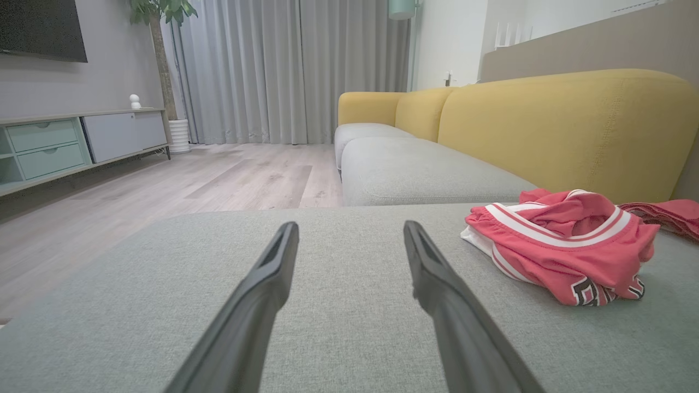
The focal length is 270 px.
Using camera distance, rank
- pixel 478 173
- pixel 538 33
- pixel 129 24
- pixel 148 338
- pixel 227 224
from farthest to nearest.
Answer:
pixel 129 24 > pixel 538 33 > pixel 478 173 > pixel 227 224 > pixel 148 338

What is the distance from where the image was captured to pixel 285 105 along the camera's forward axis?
354.0 centimetres

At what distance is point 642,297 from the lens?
26.7cm

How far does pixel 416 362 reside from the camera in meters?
0.210

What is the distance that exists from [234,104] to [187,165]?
1432mm

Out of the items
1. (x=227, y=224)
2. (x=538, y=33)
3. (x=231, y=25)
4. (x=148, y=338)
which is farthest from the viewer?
(x=231, y=25)

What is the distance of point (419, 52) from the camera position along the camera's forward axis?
2998mm

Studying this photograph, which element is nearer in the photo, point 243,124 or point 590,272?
point 590,272

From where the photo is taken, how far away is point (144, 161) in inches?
100.41

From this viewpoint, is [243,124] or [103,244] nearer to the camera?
[103,244]

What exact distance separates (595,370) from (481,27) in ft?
6.948

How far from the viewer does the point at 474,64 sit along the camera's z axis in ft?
5.951

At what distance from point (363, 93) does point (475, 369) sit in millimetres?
3031

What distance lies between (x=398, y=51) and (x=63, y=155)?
3.468 metres

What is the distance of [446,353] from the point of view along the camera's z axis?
7.0cm

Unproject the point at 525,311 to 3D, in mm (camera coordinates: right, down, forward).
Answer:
(170, 100, 252)

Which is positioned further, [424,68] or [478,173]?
[424,68]

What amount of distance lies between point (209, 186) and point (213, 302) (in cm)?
180.4

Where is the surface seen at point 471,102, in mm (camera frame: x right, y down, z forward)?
(601, -523, 1302)

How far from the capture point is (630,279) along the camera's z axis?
23.4 centimetres

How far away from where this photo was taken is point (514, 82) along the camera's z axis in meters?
1.054

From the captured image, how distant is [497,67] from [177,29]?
11.897ft

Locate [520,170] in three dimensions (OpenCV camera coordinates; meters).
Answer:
(0.601, -0.133, 0.929)
